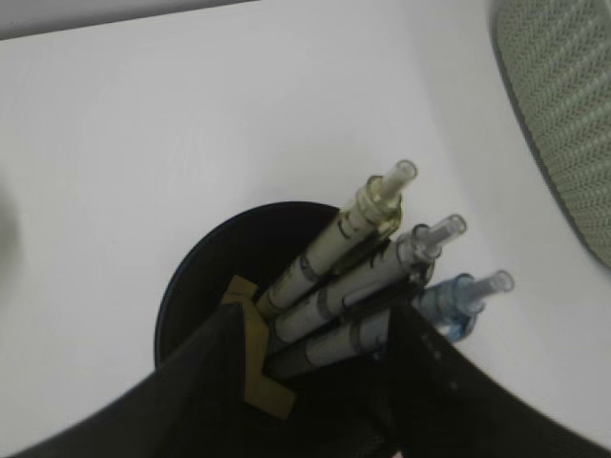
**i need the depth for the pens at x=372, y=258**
14.5 centimetres

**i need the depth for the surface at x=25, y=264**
22.5 centimetres

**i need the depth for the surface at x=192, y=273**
14.7 centimetres

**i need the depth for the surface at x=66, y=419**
21.2 centimetres

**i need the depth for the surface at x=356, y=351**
15.7 centimetres

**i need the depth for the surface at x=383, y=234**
13.7 centimetres

